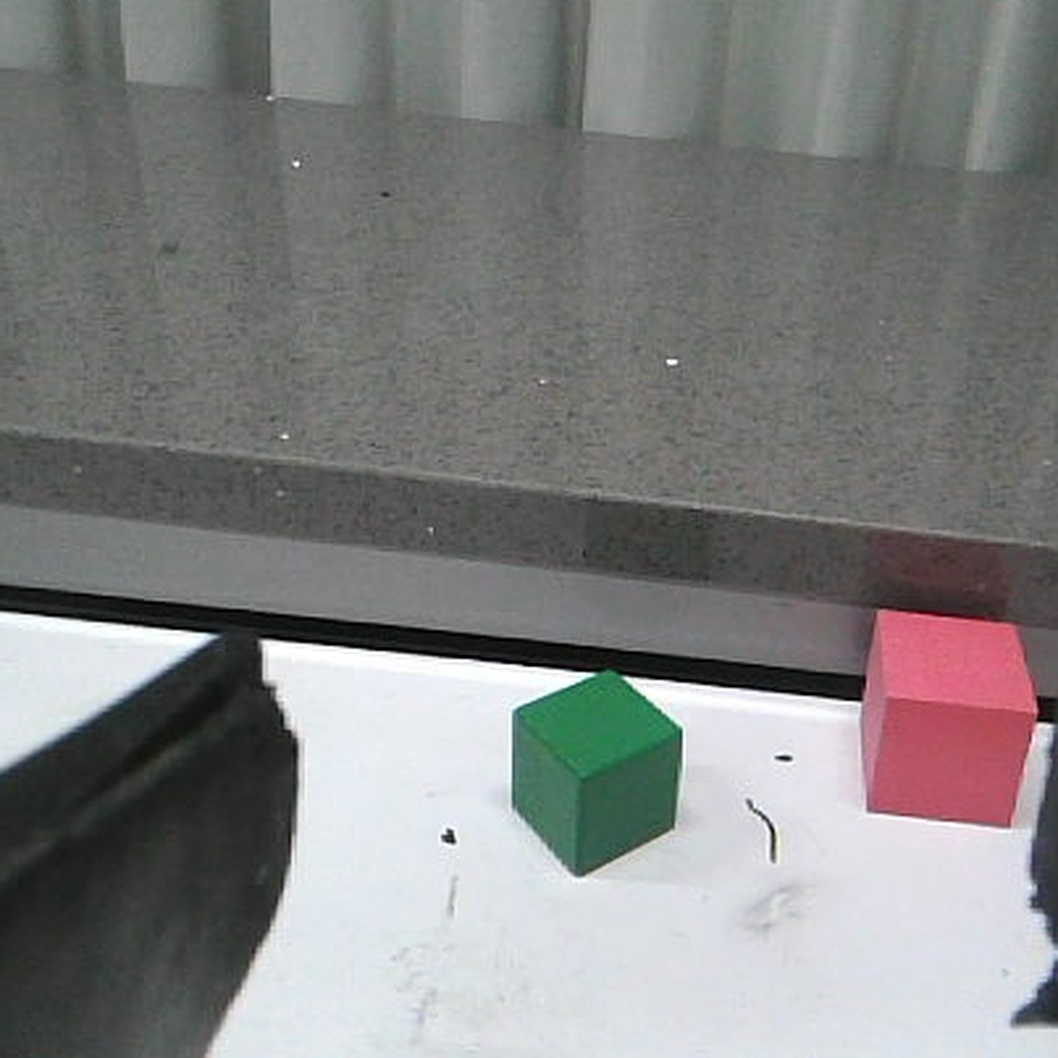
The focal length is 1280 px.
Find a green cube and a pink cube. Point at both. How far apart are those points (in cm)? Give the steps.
Green cube: pixel (597, 770), depth: about 47.1 cm
Pink cube: pixel (951, 710), depth: about 50.4 cm
Offset across the image: about 13.7 cm
Depth offset = 50.4 - 47.1 = 3.3 cm
Distance = sqrt(offset across the image^2 + depth offset^2) = sqrt(13.7^2 + 3.3^2) = 14.1 cm
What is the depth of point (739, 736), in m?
0.568
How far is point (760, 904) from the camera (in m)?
0.484
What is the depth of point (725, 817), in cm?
52.3
